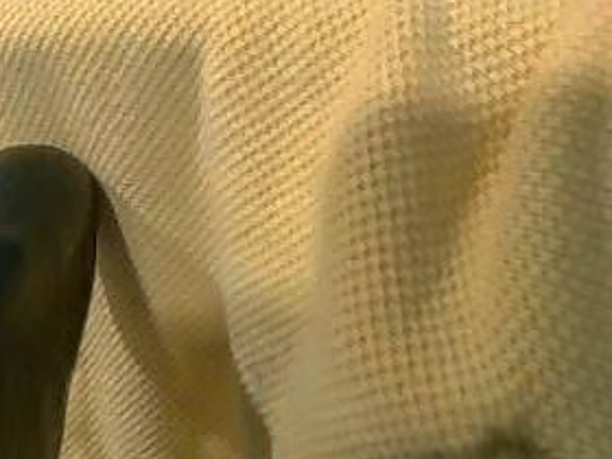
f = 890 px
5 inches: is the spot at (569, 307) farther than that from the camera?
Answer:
No.
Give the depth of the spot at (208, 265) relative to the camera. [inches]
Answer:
It's roughly 3.6 inches from the lens.
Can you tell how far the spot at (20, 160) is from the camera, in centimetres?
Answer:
Its depth is about 9.0 centimetres.
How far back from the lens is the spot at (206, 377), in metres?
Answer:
0.101 metres or so.
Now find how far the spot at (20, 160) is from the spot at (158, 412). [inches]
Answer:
About 1.4 inches apart.
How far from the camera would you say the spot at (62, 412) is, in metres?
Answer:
Roughly 0.079 metres from the viewpoint.
